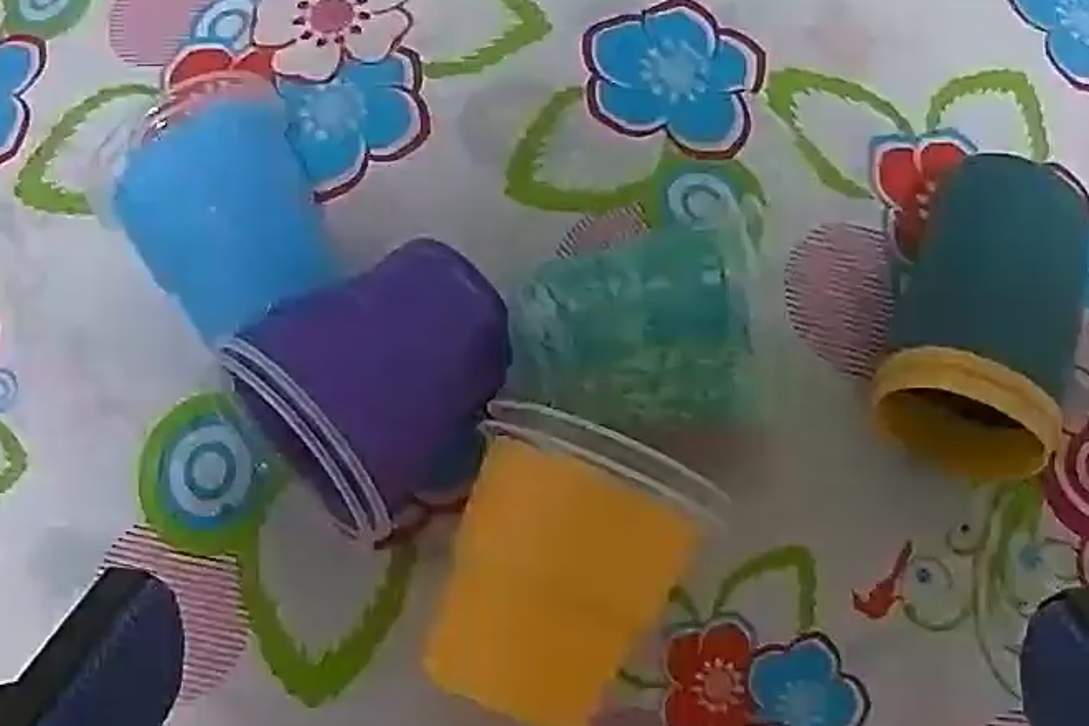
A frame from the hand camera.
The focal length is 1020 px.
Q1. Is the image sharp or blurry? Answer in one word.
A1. Blurry

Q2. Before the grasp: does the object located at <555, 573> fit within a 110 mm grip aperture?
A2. yes

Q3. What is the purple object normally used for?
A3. Holding drinks

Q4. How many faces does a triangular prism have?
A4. A triangular prism has five faces.

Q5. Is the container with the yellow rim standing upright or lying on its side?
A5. It is lying on its side.

